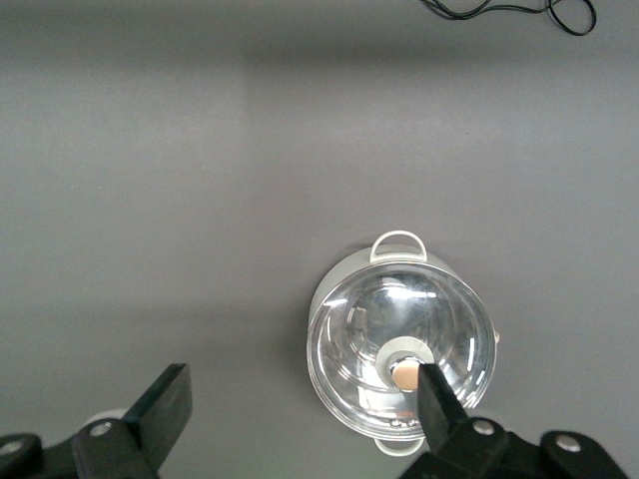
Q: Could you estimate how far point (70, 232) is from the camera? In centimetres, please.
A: Roughly 61.6 centimetres
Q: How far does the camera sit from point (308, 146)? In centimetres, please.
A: Roughly 58.8 centimetres
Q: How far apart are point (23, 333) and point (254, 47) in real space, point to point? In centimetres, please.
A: Roughly 60.1 centimetres
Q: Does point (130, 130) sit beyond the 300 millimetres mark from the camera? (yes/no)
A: Yes
